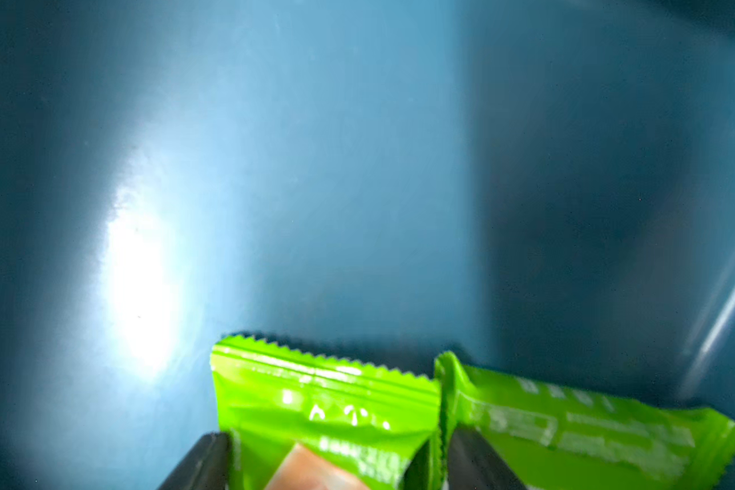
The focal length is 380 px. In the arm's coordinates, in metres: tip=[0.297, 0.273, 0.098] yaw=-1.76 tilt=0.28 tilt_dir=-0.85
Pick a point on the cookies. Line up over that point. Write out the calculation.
Cookies: at (315, 470)
Spot straight below the gripper: (331, 459)
Gap right in the picture ≈ -0.005 m
Gap up in the picture ≈ 0.003 m
Picture right, in the arm's axes = (cos(yaw), sin(yaw)) = (cos(-1.76), sin(-1.76)) = (-0.188, -0.982)
Picture up, in the arm's axes = (-sin(yaw), cos(yaw)) = (0.982, -0.188)
Move = gap right × picture right + gap up × picture up = -0.005 × (-0.188, -0.982) + 0.003 × (0.982, -0.188) = (0.004, 0.004) m
New position = tip + move = (0.297, 0.273) + (0.004, 0.004) = (0.301, 0.277) m
Length of the move = √(0.004² + 0.004²) = 0.006 m
Lined up already (within 0.02 m)? 0.006 < 0.02, so yes
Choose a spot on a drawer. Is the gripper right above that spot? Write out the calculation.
Drawer: at (282, 137)
Spot straight below the gripper: (331, 459)
Gap right in the picture ≈ -0.011 m
Gap up in the picture ≈ 0.071 m
Picture right, in the arm's axes = (cos(yaw), sin(yaw)) = (cos(-1.76), sin(-1.76)) = (-0.188, -0.982)
Picture up, in the arm's axes = (-sin(yaw), cos(yaw)) = (0.982, -0.188)
Move = gap right × picture right + gap up × picture up = -0.011 × (-0.188, -0.982) + 0.071 × (0.982, -0.188) = (0.072, -0.003) m
New position = tip + move = (0.297, 0.273) + (0.072, -0.003) = (0.369, 0.270) m
Length of the move = √(0.072² + (-0.003)²) = 0.072 m
Lined up (within 0.02 m)? 0.072 ≥ 0.02, so no
